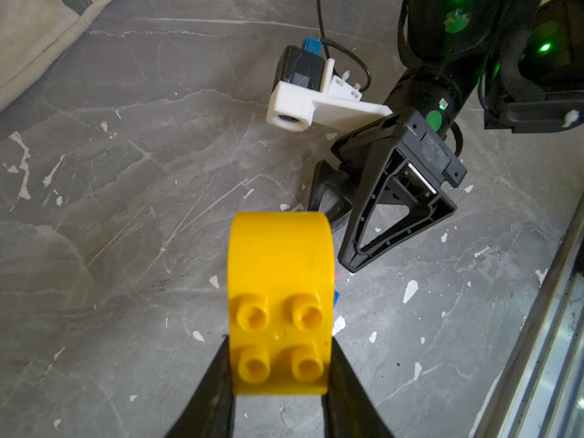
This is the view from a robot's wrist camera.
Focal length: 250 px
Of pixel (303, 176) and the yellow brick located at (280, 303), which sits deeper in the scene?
pixel (303, 176)
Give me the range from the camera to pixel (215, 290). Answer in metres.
0.218 metres
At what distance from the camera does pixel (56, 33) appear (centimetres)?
21.3 centimetres
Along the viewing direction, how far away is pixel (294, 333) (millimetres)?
76 millimetres
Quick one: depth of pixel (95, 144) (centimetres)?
21.5 centimetres
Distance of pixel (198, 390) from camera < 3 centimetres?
no
